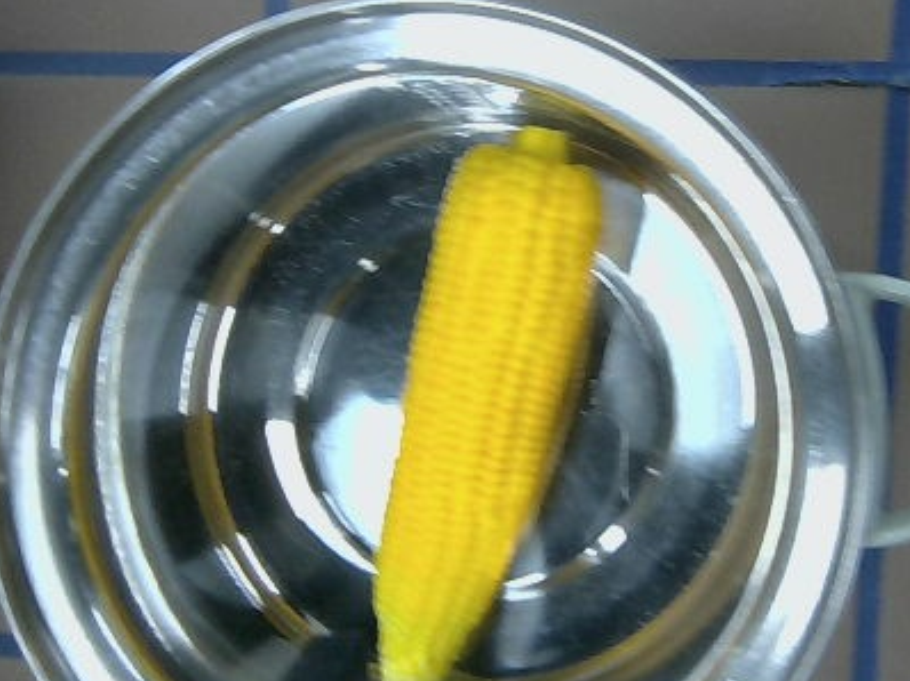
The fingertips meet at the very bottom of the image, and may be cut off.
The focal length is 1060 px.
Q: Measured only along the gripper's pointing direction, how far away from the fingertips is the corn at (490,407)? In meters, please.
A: 0.148m
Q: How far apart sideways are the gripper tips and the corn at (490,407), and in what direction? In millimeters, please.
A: 47mm to the left
